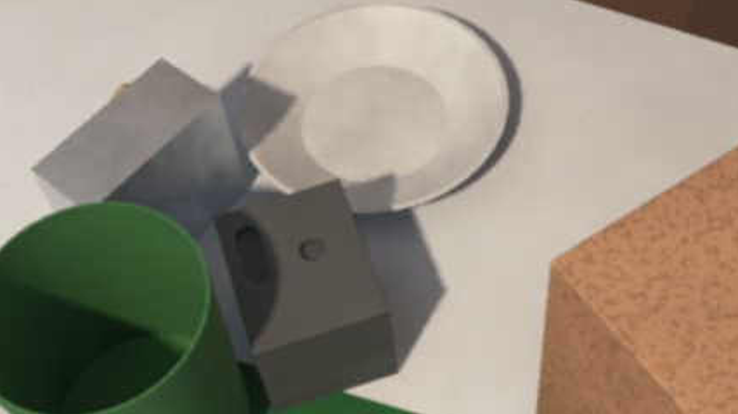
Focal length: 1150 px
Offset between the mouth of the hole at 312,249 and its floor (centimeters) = 0.4
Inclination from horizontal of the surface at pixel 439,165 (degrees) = 30
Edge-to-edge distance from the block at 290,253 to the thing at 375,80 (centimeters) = 0.8
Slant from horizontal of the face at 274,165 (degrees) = 32
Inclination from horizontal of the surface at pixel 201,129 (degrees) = 90
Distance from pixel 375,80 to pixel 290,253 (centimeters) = 16.4
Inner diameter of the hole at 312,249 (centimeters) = 1.2
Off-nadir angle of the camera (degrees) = 35
